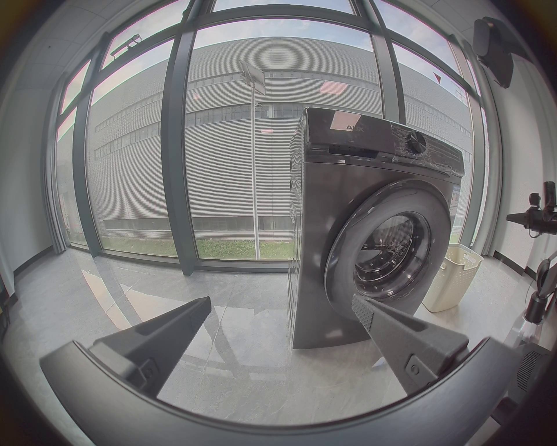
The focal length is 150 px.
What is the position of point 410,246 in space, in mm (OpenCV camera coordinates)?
(487, 87, 437)

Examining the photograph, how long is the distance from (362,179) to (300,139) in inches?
6.73

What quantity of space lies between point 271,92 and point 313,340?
130.9 centimetres

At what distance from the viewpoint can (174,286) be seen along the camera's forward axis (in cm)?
86.1

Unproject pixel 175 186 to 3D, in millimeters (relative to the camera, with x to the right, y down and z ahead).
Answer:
(-646, -234, 836)

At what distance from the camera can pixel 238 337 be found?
572mm

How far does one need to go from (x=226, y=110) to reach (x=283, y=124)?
38.2 cm

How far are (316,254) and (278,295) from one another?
1.998 feet

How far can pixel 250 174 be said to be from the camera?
0.93m

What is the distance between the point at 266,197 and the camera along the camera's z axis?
0.97 metres

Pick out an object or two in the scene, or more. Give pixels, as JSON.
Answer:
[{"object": "windows", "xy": [221, 145]}]

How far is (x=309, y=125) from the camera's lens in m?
0.27

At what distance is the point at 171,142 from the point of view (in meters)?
0.74

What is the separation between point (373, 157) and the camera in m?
0.29

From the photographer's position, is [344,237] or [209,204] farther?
[209,204]

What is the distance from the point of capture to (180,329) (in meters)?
0.06

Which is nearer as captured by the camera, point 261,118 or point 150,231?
point 261,118

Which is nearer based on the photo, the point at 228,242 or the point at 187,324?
the point at 187,324
